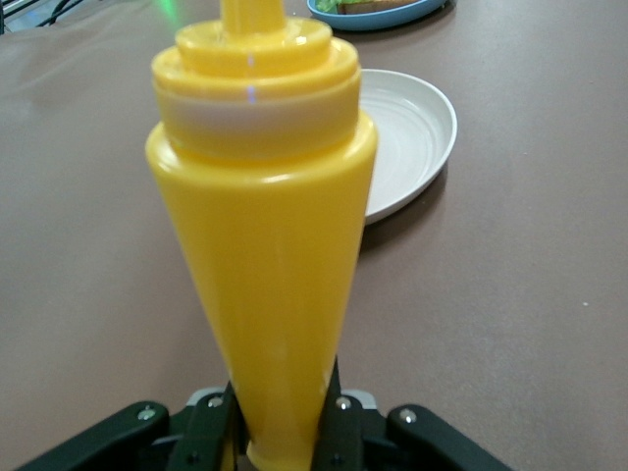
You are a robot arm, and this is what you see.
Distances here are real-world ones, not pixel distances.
Point 409,365 from point 267,21, distance? about 6.5 inches
closest to cam between point 267,21 and point 399,282? point 267,21
Which object has the greater depth, point 17,274 or point 475,29? point 475,29
Compute the depth of point 409,365 in camera coordinates. about 7.3 inches
